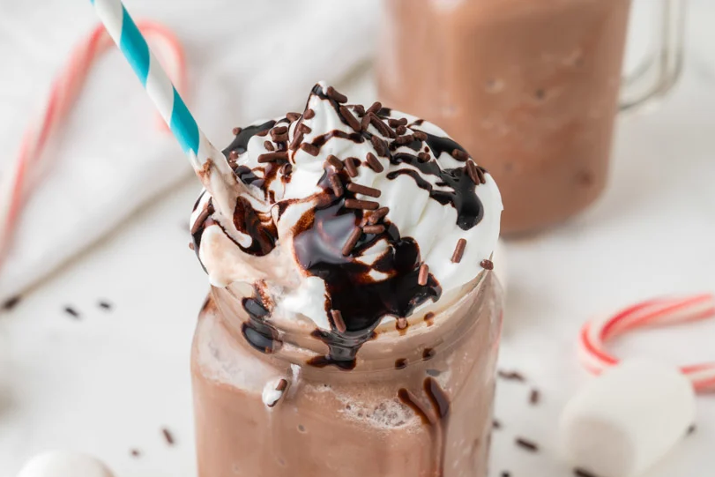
**Question:** From the camera's viewpoint, is the candy cane at x=41, y=137 closer in than the whipped cream topping? Answer yes or no.
**Answer:** no

**Question:** When you look at this picture and think about how far things are from the camera, which would you say is nearer, the frozen hot chocolate drink at x=344, y=372 or the spot at x=177, y=59?
**Answer:** frozen hot chocolate drink at x=344, y=372

**Question:** Between the spot at x=250, y=13 and the spot at x=336, y=304, which is at greater depth?
**Answer:** spot at x=250, y=13

**Question:** Depth of the spot at x=584, y=354 from the viewer (millimetres)? Just the number.
**Answer:** 594

**Question:** Kindly provide the distance between the whipped cream topping at x=348, y=219 and the frozen hot chocolate drink at x=344, y=372. Give it in millimetres. Just the number.
**Answer:** 39

